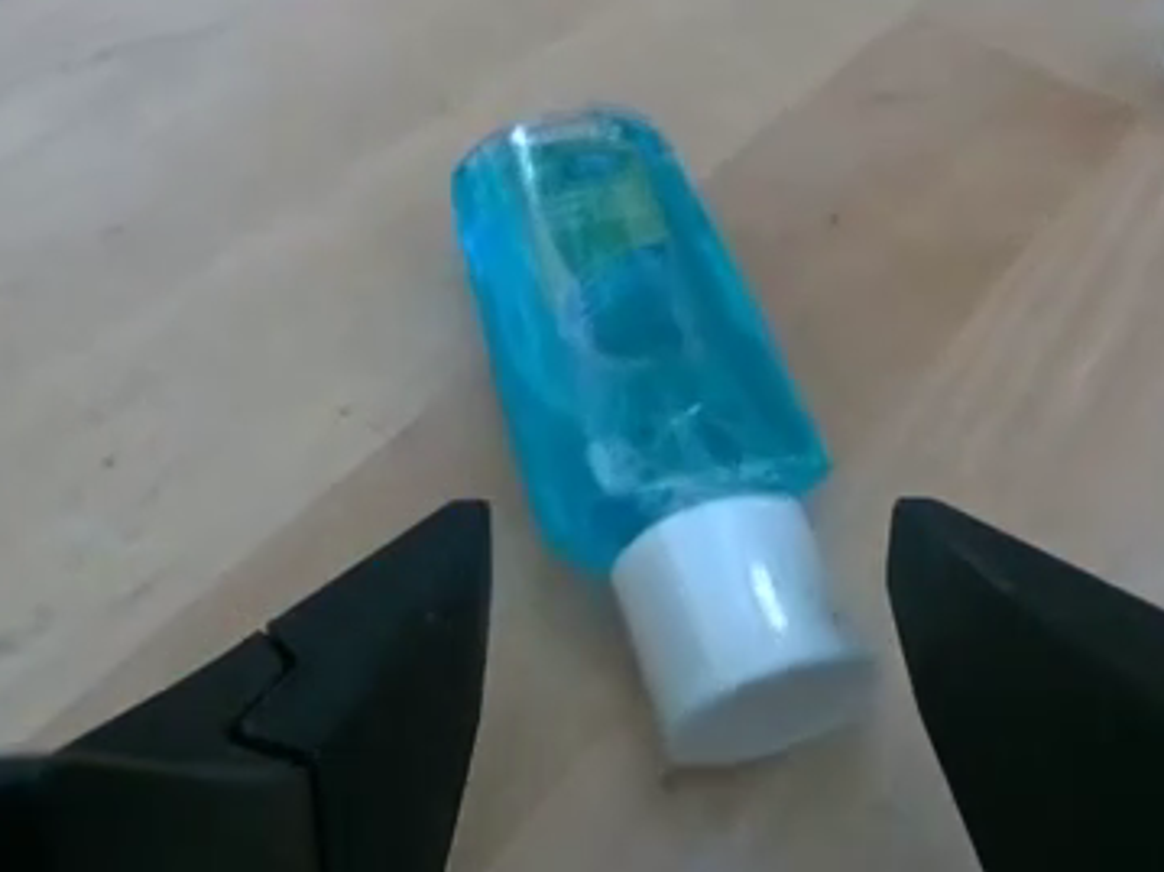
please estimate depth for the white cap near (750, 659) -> approx. 10.0 centimeters
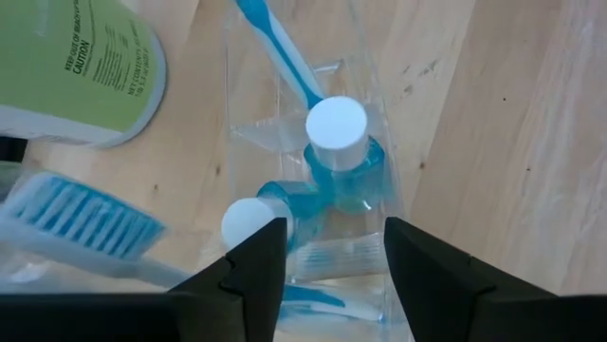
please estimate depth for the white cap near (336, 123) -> approx. 11.2 centimeters
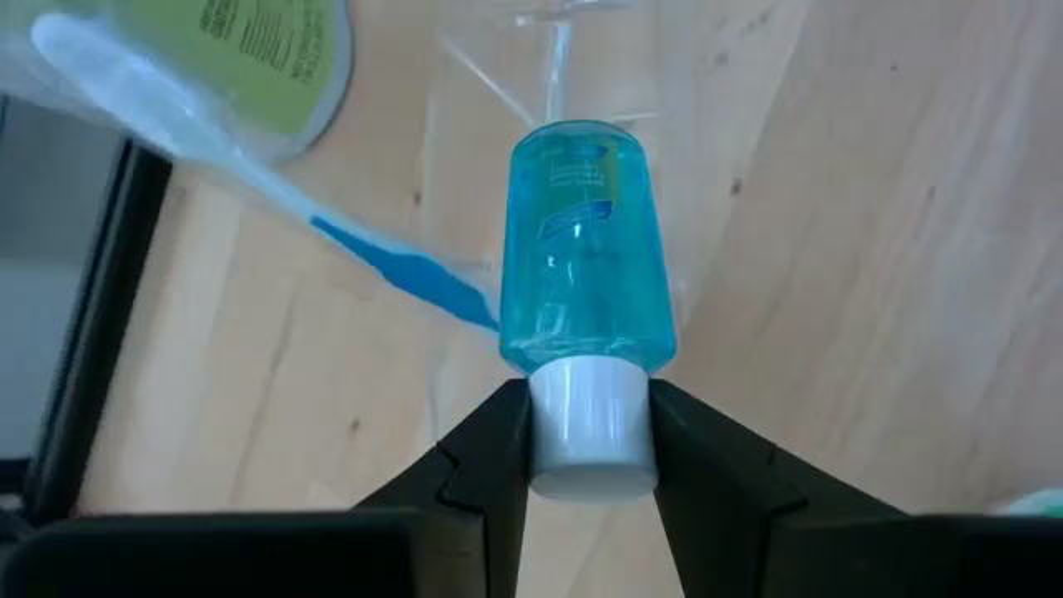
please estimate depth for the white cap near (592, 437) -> approx. 8.8 centimeters
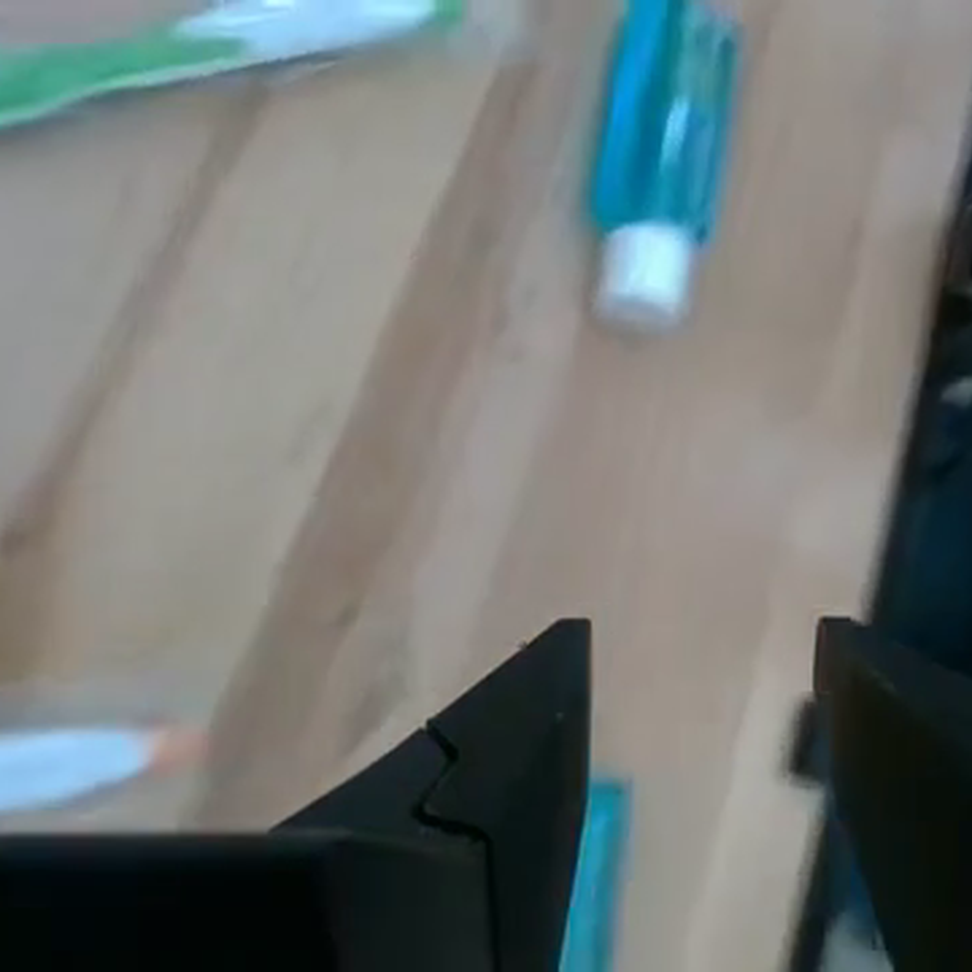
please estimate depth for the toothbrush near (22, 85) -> approx. 15.1 centimeters
